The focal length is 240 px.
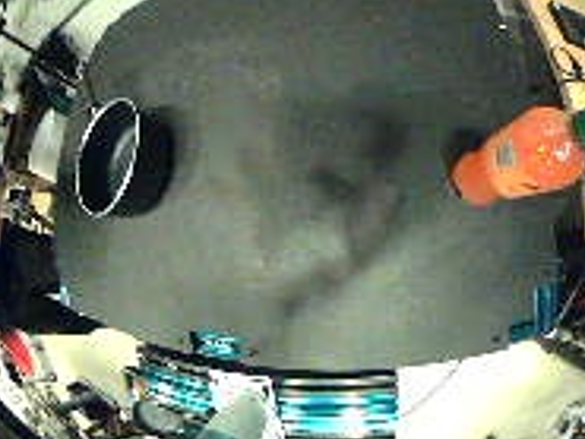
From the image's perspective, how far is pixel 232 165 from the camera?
1.233 feet

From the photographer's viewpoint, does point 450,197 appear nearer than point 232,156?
Yes

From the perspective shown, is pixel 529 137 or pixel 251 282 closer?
pixel 529 137

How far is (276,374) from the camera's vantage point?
430 mm

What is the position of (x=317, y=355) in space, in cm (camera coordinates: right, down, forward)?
(2.8, 19.5, 32.4)

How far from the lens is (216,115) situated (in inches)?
15.48

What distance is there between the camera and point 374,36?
328 mm

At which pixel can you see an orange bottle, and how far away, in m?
[523,156], 0.126 m

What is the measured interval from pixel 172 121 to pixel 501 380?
1.830 m

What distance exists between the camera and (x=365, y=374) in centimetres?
39.6

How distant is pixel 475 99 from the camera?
27.4cm

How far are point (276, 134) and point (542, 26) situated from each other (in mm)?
641

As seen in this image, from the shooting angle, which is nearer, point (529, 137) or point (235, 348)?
point (529, 137)

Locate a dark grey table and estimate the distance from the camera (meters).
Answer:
[311, 156], 0.342 meters

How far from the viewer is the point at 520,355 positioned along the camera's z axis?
2.825ft

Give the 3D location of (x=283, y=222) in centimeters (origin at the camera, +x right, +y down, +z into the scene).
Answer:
(-1.4, 0.5, 34.7)

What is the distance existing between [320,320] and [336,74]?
14.76 inches

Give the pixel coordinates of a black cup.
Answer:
[112, 156]

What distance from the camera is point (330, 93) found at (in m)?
0.341

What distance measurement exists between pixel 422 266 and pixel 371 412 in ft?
1.125
